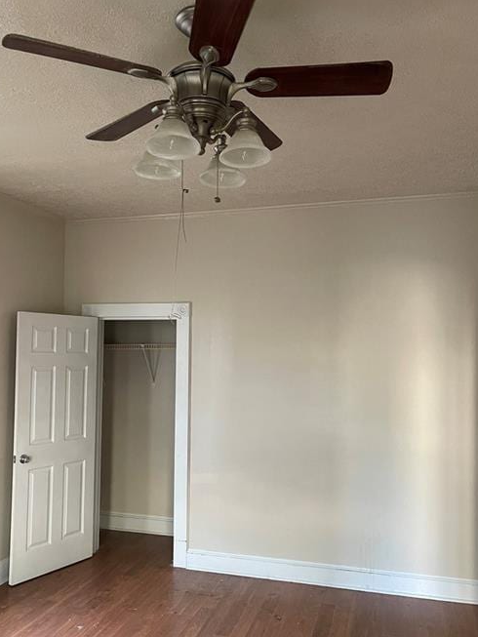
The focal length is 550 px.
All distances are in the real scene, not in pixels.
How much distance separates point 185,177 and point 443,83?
165 centimetres

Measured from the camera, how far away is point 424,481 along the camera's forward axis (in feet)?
12.1

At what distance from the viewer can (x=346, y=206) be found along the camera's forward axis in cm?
395

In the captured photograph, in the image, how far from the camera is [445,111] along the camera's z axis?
2478 millimetres

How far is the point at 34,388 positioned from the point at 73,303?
36.5 inches

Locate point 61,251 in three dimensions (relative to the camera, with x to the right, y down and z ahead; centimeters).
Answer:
(-148, -56, 452)

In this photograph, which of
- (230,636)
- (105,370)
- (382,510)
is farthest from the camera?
(105,370)

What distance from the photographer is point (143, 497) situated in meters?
4.92

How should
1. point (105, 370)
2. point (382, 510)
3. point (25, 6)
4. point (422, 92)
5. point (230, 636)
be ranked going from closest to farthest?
point (25, 6) < point (422, 92) < point (230, 636) < point (382, 510) < point (105, 370)

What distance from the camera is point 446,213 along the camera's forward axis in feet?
12.4

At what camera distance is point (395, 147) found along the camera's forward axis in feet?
9.58

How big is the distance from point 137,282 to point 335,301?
158 cm

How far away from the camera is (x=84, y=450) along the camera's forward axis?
4233 mm

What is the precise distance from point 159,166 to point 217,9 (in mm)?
611

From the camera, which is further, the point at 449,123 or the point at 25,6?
the point at 449,123

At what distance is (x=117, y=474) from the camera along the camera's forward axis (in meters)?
5.02

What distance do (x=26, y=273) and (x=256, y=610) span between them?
2.83m

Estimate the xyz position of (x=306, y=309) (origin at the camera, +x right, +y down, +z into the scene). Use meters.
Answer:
(0.49, -0.06, 3.98)

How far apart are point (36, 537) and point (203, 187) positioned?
271cm

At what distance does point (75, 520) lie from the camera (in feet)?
13.5

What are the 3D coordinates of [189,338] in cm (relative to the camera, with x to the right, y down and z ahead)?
(-38, 16, 420)
